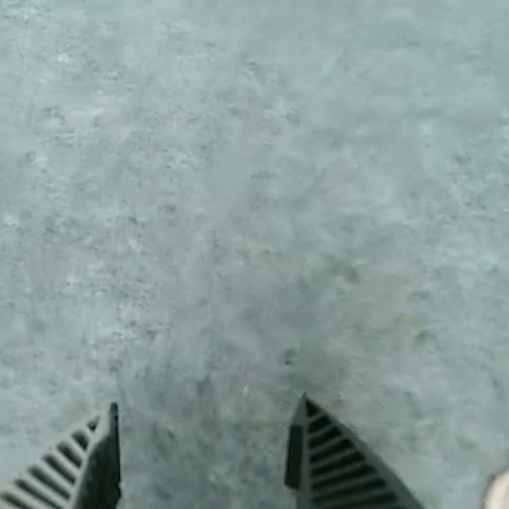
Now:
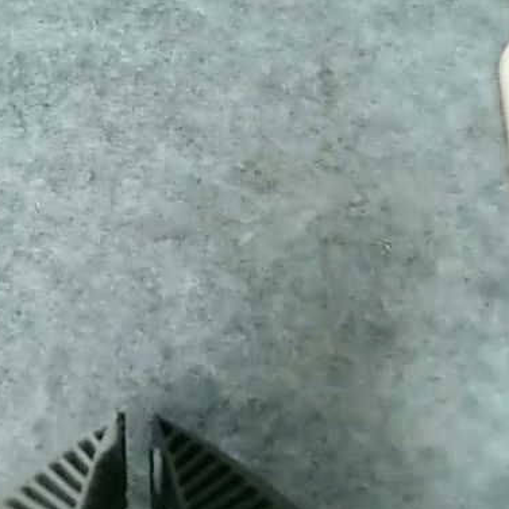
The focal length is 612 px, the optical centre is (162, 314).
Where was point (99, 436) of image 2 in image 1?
on the gripper
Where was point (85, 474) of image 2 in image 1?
on the gripper
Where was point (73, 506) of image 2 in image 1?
on the gripper
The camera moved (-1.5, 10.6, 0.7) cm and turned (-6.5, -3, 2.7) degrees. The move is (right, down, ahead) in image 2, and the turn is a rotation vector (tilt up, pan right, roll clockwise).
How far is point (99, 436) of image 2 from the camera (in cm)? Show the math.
Match in image 1: it moves with the camera, so can't triangulate
Depth ≈ 12.3 cm
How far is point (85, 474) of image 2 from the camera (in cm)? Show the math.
Match in image 1: it moves with the camera, so can't triangulate
Depth ≈ 10.9 cm
